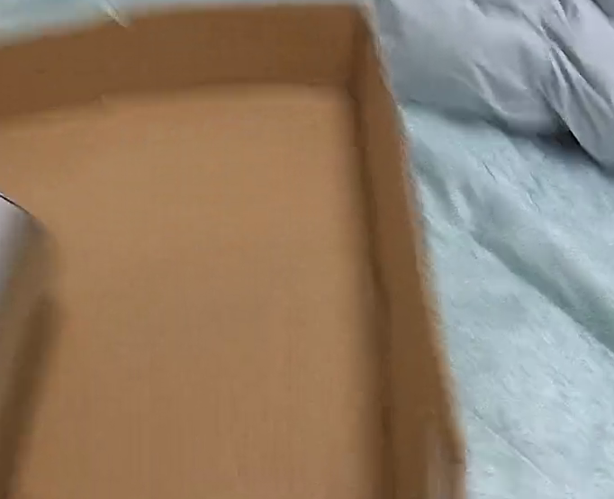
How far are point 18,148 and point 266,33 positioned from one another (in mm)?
193

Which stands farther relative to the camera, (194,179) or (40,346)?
(194,179)

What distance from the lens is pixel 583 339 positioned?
25.0 cm

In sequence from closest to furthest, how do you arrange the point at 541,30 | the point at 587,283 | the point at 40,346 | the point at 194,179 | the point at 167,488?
the point at 167,488 < the point at 40,346 < the point at 587,283 < the point at 194,179 < the point at 541,30

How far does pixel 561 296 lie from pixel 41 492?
0.260 metres

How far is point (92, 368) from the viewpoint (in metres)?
0.224

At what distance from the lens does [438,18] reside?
1.251 feet

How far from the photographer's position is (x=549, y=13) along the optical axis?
362 mm

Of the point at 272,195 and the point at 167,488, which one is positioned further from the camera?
the point at 272,195

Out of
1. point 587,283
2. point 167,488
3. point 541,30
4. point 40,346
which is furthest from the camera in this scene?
point 541,30

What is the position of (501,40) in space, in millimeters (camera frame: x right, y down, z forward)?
(140, -157, 365)

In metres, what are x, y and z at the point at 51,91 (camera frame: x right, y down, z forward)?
(-0.191, -0.135, 0.391)

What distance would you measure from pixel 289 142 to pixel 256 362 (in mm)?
162

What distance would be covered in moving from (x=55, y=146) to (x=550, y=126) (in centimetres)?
35.6

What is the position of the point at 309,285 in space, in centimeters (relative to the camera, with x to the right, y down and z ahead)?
(0.1, 1.7, 25.8)

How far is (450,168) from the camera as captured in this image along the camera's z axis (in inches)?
12.92

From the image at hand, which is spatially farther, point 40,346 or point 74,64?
point 74,64

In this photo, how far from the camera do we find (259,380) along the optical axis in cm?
22.1

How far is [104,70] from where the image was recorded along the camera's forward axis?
384mm

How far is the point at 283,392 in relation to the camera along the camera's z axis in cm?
21.7

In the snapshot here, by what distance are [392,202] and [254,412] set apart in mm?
108

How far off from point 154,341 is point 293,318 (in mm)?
63

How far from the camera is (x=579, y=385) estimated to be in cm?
22.9
